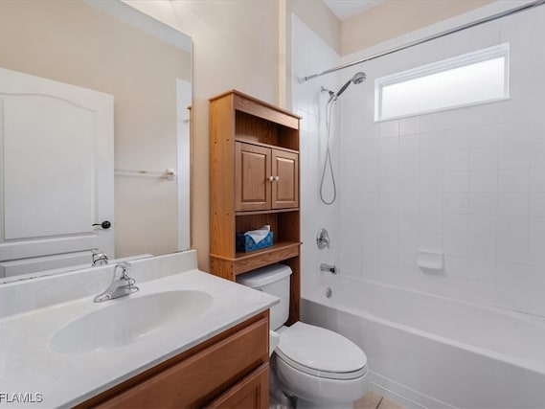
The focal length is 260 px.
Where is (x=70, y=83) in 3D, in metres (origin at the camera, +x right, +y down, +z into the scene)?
(-0.72, -0.43, 0.98)

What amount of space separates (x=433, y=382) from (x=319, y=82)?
2.18 m

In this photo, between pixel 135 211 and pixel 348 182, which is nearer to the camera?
pixel 135 211

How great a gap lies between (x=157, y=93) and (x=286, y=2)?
1239mm

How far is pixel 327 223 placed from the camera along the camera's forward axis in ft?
7.56

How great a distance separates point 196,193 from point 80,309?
66cm

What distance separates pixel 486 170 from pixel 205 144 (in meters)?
1.90

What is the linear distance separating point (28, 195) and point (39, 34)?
1.79ft

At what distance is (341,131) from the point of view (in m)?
2.51

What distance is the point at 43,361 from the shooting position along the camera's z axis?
615 millimetres

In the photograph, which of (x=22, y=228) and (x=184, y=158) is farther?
(x=184, y=158)

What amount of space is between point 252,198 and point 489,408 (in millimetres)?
1569

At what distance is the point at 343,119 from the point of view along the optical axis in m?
2.49

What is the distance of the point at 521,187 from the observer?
1690 millimetres

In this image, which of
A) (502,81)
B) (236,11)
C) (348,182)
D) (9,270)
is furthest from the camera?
(348,182)

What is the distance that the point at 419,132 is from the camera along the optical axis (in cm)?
207

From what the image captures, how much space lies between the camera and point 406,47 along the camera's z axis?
165 cm

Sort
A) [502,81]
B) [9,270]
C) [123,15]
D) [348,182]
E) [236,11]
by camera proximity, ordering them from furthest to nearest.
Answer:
[348,182] > [502,81] > [236,11] > [123,15] > [9,270]

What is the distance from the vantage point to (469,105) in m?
1.84

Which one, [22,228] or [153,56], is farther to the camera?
[153,56]

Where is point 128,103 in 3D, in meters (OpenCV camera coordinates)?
(-0.60, -0.42, 1.13)

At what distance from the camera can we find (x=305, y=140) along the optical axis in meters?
2.03

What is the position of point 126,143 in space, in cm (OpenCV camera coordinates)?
(-60, -26, 113)
